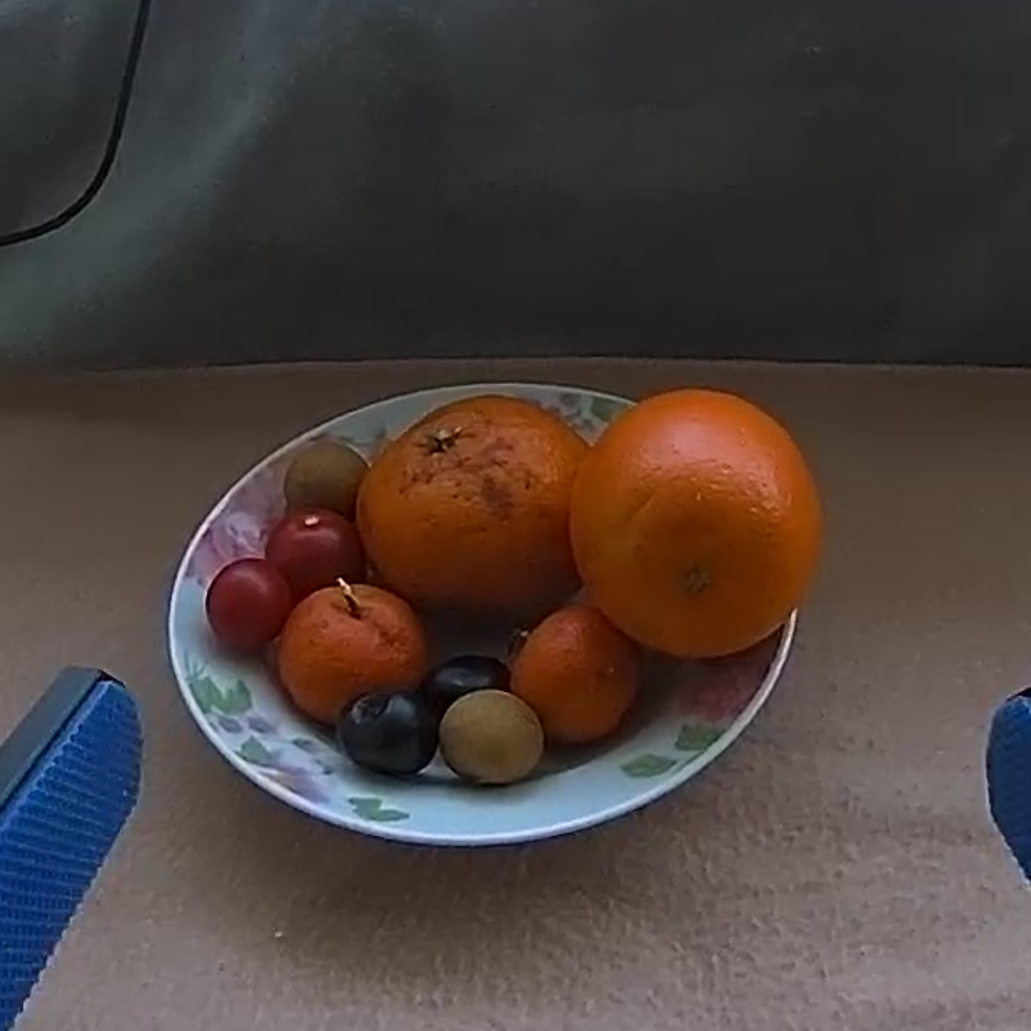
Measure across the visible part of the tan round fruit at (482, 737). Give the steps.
Physical size ≈ 2.5 cm
Edges: (441, 737), (543, 737)
Apparent size = 543 − 441 = 102 px
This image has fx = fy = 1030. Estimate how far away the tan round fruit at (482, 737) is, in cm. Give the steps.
Distance from the camera = focal length × physical size ÷ apparent size = 1030 × 2.5 ÷ 102 = 25.2 cm
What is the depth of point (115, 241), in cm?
36.8
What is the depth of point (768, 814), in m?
0.244
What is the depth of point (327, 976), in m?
0.213
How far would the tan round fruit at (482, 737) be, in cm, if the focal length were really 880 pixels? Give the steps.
Distance from the camera = focal length × physical size ÷ apparent size = 880 × 2.5 ÷ 102 = 21.6 cm
